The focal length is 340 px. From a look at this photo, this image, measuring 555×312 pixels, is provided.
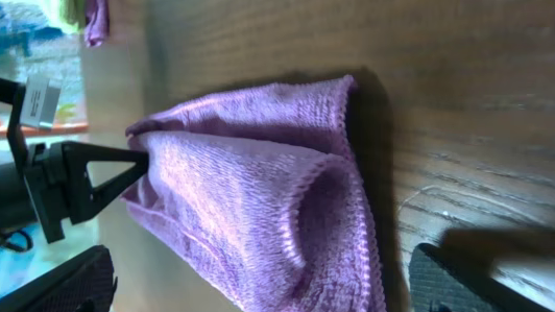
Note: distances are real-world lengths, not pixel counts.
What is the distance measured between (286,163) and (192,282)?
20.8 cm

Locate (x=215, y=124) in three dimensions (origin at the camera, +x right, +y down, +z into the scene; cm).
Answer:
(-3.5, -1.8, 18.8)

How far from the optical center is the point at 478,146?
85 millimetres

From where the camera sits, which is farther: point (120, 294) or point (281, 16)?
point (120, 294)

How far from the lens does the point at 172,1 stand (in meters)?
0.241

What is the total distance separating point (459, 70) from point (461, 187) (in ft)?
0.097

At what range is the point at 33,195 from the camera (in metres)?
0.241

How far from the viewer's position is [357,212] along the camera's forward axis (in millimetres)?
110

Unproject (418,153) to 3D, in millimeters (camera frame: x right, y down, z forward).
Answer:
(40, -1, 99)

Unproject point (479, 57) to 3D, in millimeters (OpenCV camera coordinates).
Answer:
(48, -23, 82)

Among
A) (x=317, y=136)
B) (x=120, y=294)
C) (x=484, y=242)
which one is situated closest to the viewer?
(x=484, y=242)

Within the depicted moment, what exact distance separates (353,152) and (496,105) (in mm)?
44

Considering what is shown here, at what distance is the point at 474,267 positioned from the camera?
0.090 metres

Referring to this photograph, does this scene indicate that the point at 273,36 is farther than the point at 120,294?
No

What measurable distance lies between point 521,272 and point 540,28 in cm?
5.4

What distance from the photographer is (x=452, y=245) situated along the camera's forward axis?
9.5 centimetres

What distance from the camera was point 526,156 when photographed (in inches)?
3.06

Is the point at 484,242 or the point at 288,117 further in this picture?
the point at 288,117

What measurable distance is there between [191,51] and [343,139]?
15.1 centimetres

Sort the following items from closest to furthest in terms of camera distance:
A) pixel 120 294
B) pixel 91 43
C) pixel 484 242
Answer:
1. pixel 484 242
2. pixel 91 43
3. pixel 120 294

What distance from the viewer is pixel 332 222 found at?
0.117 m

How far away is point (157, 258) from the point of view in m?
0.374

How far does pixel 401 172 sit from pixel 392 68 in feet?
0.103
